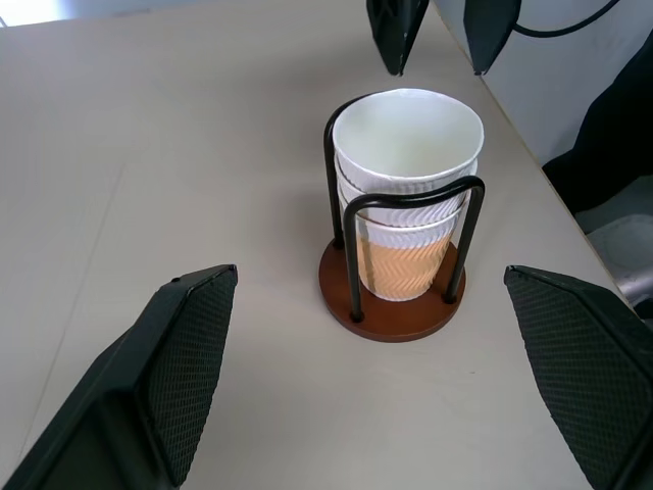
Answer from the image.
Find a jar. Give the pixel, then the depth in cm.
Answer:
No jar in view
